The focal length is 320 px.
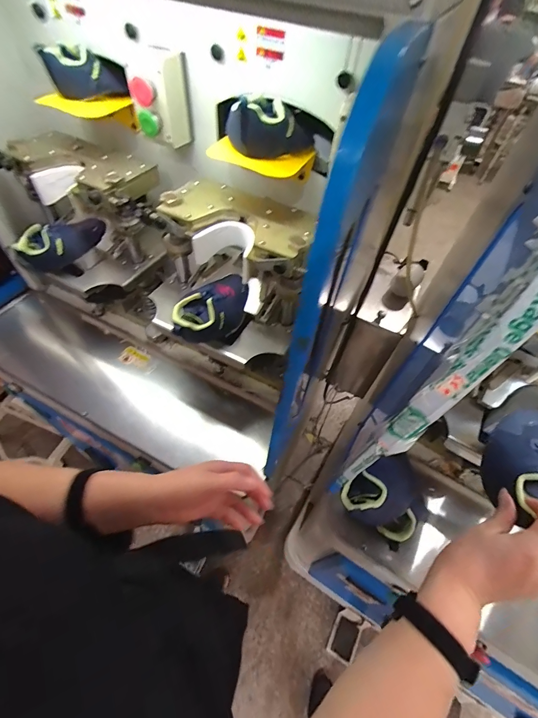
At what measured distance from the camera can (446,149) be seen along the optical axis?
51.2cm

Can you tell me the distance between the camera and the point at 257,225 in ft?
1.781

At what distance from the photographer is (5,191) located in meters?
0.734

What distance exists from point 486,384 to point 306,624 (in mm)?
1098

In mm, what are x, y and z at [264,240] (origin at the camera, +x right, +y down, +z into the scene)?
(-7, -191, 514)

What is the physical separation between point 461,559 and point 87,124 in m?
0.912

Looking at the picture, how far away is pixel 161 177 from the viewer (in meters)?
0.680

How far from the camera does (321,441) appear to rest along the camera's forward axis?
1547mm

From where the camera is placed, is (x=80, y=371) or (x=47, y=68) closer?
(x=47, y=68)

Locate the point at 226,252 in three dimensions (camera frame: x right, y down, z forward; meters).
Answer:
(-0.087, -0.221, 0.663)

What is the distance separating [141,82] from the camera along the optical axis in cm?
49.7

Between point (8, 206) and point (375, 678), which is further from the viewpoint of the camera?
point (8, 206)

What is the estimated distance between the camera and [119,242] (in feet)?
2.374

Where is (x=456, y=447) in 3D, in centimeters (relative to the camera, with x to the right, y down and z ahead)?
(30.9, 14.5, 52.7)

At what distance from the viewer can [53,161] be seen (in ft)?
2.141

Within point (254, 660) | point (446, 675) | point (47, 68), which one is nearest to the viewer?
point (446, 675)

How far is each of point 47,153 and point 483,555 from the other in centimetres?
98.4

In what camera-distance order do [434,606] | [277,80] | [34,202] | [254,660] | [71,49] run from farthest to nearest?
[254,660], [34,202], [71,49], [277,80], [434,606]

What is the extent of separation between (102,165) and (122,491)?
656 millimetres

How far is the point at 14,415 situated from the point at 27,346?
0.631 metres

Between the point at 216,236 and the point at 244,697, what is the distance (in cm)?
137.9

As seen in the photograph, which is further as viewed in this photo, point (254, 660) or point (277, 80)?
point (254, 660)

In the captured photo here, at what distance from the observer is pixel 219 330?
57.0cm
